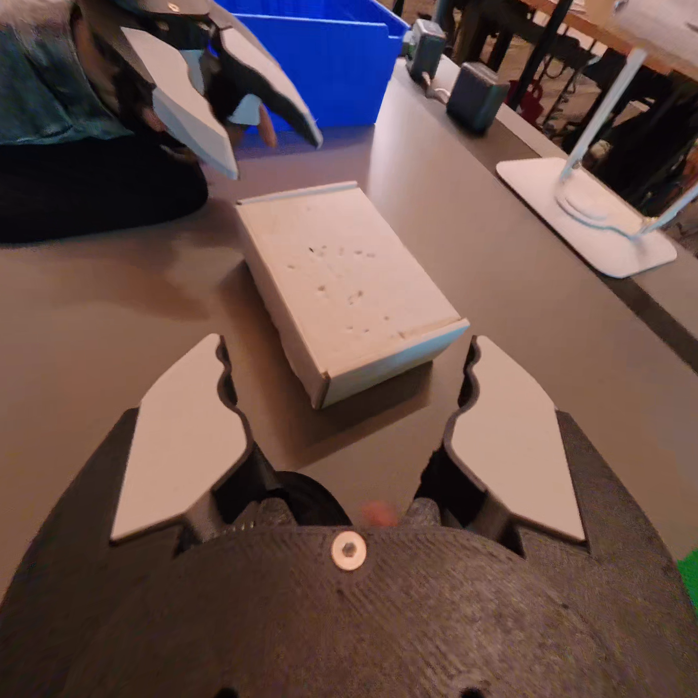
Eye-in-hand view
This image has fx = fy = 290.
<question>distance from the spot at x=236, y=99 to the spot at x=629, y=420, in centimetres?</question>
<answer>Approximately 41.0cm</answer>
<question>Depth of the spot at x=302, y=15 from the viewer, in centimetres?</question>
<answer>Approximately 43.0cm</answer>
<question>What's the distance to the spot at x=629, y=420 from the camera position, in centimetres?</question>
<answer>Approximately 24.4cm</answer>
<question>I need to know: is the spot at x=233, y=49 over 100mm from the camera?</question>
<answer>Yes</answer>
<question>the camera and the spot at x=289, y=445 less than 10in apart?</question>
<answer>Yes</answer>
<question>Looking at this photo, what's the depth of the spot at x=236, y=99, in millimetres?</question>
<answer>Approximately 228mm</answer>
